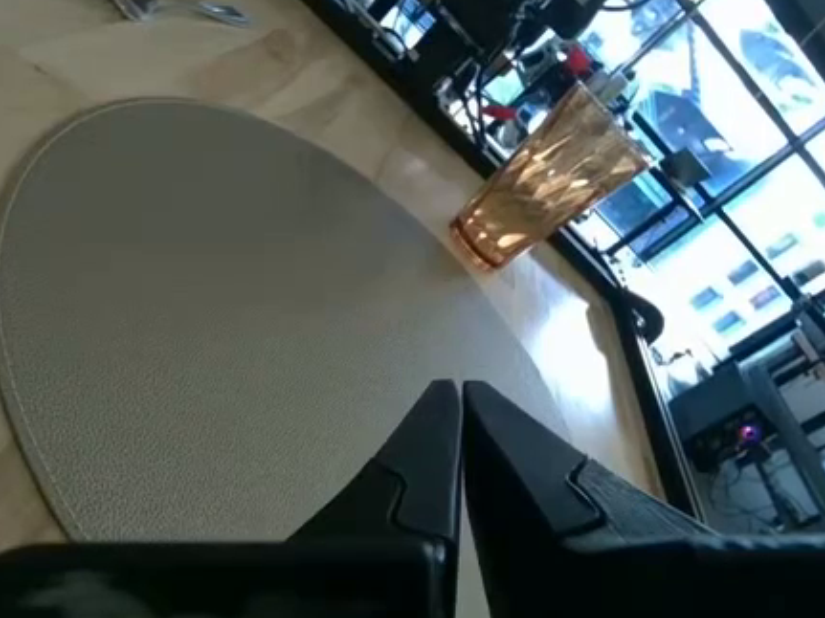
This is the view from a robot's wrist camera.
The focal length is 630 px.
How far must you still advance to be level with the amber cup? Give it in metres. Leave out the unit. Answer: 0.391
In the left-right direction, how far is the amber cup from the fingers? Give it in metres. Leave out the unit. Count right as positive. Answer: +0.114
